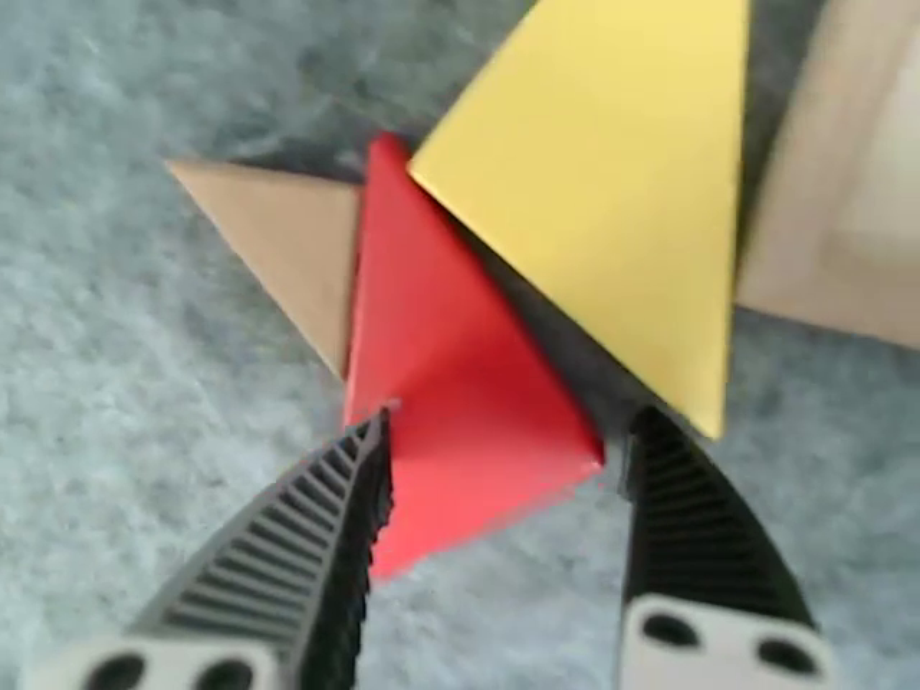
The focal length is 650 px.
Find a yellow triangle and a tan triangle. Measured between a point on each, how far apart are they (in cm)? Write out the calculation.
Yellow triangle: pixel (585, 154), depth: about 9.7 cm
Tan triangle: pixel (289, 223), depth: about 11.3 cm
Offset in the image plane: about 4.9 cm
Depth offset = 11.3 - 9.7 = 1.6 cm
Total distance = sqrt(offset in the image plane^2 + depth offset^2) = sqrt(4.9^2 + 1.6^2) = 5.2 cm
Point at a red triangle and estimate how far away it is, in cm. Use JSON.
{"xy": [490, 437], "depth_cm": 12.3}
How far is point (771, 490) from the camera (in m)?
0.123
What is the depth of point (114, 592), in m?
0.166
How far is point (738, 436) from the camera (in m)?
0.122
